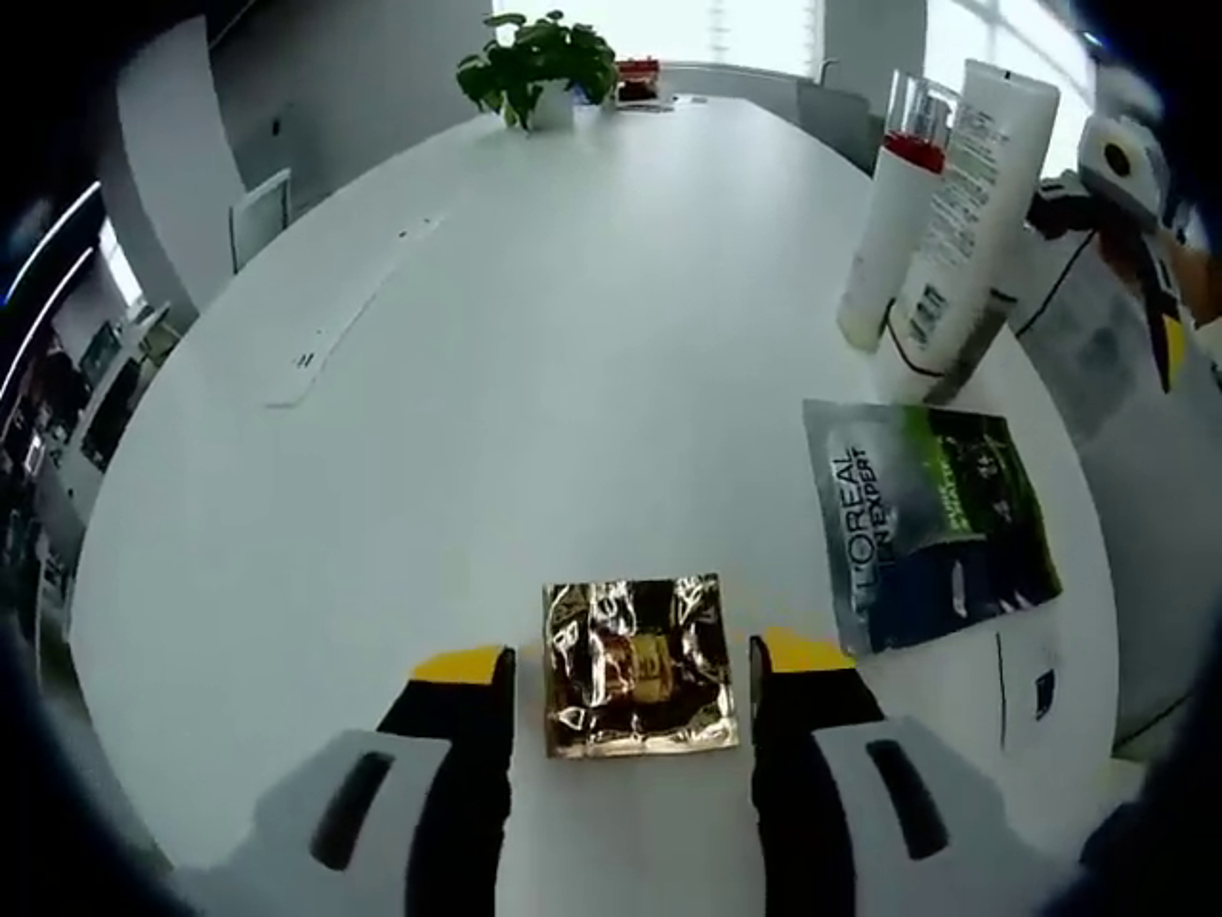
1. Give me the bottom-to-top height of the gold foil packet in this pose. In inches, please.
0.7
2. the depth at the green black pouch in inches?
5.4
